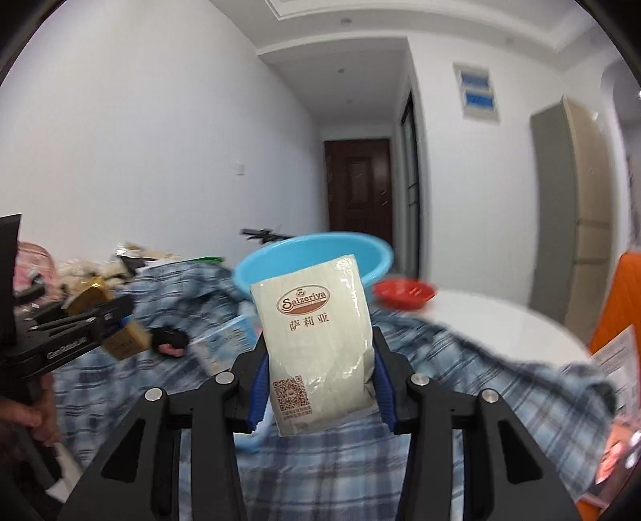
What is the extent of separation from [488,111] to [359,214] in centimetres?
312.5

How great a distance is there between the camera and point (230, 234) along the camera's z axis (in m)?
1.455

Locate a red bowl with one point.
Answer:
[405, 292]

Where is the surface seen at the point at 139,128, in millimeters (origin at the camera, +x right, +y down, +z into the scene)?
(-720, -562, 666)

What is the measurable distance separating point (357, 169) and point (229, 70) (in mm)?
3219

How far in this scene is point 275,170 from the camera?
2.090 meters

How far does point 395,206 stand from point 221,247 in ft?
11.255

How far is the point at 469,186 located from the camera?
142.6 cm

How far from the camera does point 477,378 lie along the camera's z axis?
244 millimetres

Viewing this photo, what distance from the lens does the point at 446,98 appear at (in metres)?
1.285

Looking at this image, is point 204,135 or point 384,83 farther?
point 384,83

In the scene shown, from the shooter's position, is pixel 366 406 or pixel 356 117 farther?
pixel 356 117

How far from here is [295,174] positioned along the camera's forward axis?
8.707 ft

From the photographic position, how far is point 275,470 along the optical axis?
16.8 centimetres

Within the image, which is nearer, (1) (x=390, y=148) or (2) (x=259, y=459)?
(2) (x=259, y=459)

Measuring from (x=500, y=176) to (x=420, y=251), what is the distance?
4.469 ft

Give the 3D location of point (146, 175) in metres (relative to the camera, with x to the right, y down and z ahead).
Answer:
(-0.698, -0.379, 0.766)

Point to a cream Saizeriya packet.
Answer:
(317, 341)

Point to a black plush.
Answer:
(170, 341)

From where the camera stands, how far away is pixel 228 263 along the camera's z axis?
1.447 meters

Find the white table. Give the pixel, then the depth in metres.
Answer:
(501, 325), 0.408 metres
